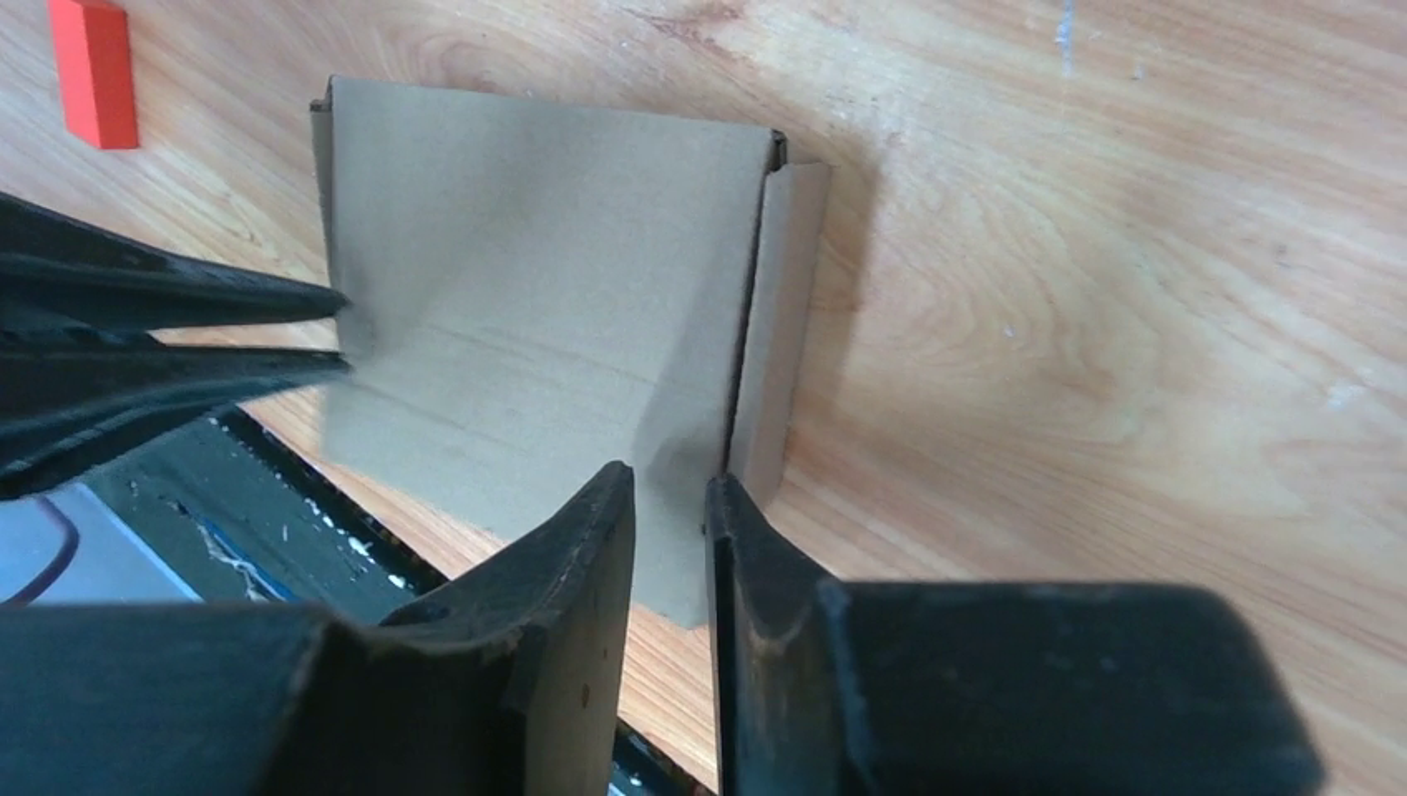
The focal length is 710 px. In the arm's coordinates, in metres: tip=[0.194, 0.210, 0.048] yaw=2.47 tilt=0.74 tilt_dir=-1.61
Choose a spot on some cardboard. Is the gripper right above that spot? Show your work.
Cardboard: at (573, 244)
Where the gripper would land: (687, 466)
Offset right in the image ≈ -0.028 m
Offset up in the image ≈ 0.047 m
Image right, in the arm's axes = (cos(yaw), sin(yaw)) = (cos(2.47), sin(2.47)) = (-0.783, 0.622)
Image up, in the arm's axes = (-sin(yaw), cos(yaw)) = (-0.622, -0.783)
Move = offset right × image right + offset up × image up = -0.028 × (-0.783, 0.622) + 0.047 × (-0.622, -0.783) = (-0.007, -0.054) m
Goal = tip + move = (0.194, 0.210) + (-0.007, -0.054) = (0.187, 0.156) m
Length of the move = √((-0.007)² + (-0.054)²) = 0.054 m
Lined up (within 0.02 m)? 0.054 ≥ 0.02, so no
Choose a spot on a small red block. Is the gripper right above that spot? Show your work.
Small red block: at (95, 70)
Where the gripper would land: (687, 466)
Offset right in the image ≈ -0.255 m
Offset up in the image ≈ 0.100 m
Image right, in the arm's axes = (cos(yaw), sin(yaw)) = (cos(2.47), sin(2.47)) = (-0.783, 0.622)
Image up, in the arm's axes = (-sin(yaw), cos(yaw)) = (-0.622, -0.783)
Move = offset right × image right + offset up × image up = -0.255 × (-0.783, 0.622) + 0.100 × (-0.622, -0.783) = (0.137, -0.237) m
Goal = tip + move = (0.194, 0.210) + (0.137, -0.237) = (0.331, -0.027) m
Length of the move = √(0.137² + (-0.237)²) = 0.274 m
Lined up (within 0.02 m)? 0.274 ≥ 0.02, so no
